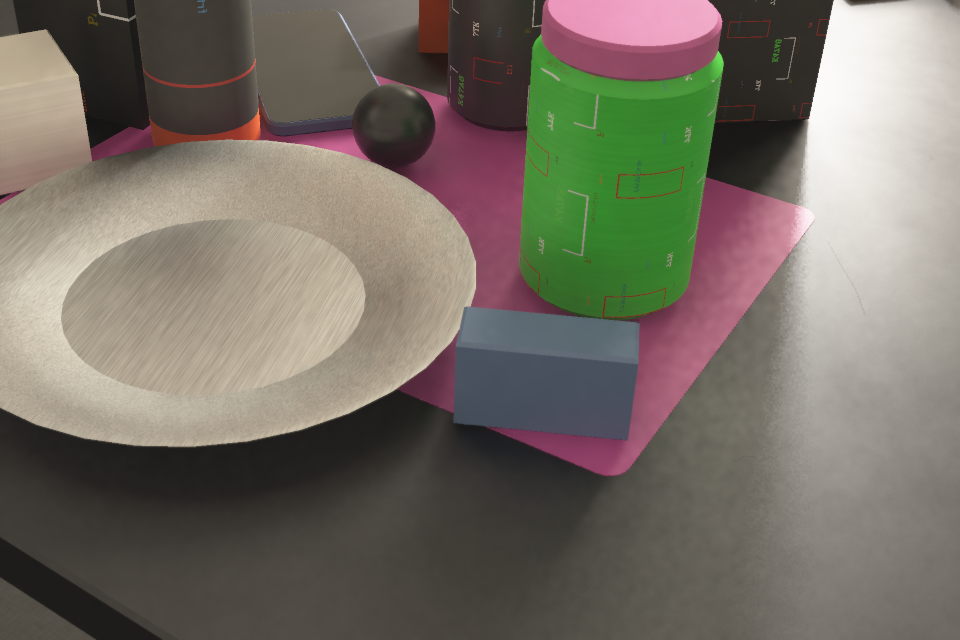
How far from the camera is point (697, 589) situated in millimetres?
453

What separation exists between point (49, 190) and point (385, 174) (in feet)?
0.519

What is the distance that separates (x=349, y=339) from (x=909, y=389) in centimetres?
23.7

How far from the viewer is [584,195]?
0.536m

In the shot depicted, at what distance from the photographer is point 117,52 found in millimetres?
677

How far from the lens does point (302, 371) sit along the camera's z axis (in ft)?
1.755

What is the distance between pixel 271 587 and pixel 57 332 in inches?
6.72

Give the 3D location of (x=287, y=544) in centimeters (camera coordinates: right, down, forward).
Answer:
(-6.9, 8.0, 46.4)

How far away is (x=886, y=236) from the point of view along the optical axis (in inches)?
25.28

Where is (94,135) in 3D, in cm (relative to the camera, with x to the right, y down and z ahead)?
(-20.6, -9.9, 69.6)

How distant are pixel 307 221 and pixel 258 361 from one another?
0.348 ft

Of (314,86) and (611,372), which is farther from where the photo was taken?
(314,86)

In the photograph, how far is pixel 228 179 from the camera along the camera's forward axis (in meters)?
0.639

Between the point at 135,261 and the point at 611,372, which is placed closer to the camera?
the point at 611,372

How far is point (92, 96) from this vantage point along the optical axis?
0.701 metres

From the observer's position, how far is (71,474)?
488 mm

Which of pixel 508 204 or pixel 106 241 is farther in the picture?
pixel 508 204

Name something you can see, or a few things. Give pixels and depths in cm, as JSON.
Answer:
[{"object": "plate", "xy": [221, 291], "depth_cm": 57.8}, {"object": "ball", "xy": [393, 125], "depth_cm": 64.9}]
